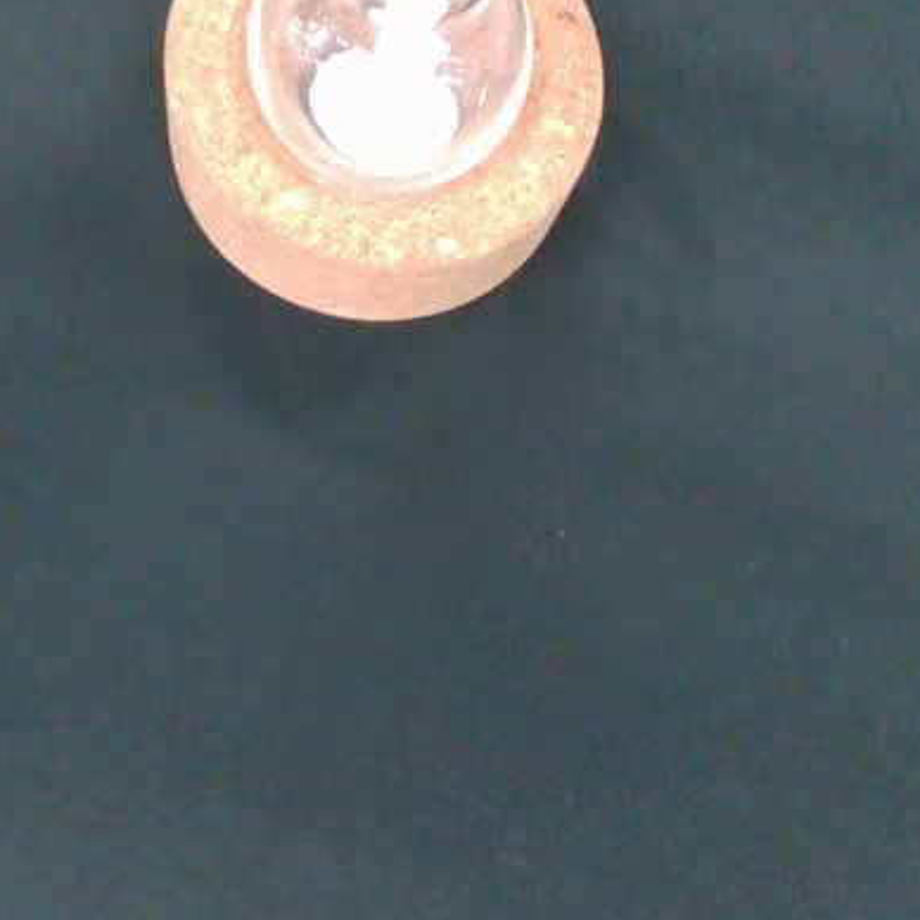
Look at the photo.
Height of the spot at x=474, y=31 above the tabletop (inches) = 2.0
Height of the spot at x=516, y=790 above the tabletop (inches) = 0.0
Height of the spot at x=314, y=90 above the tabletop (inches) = 1.5
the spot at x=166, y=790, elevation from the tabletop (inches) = 0.0
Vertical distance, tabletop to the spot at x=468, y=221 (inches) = 1.1
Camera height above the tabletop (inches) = 10.0
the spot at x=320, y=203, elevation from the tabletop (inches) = 1.2
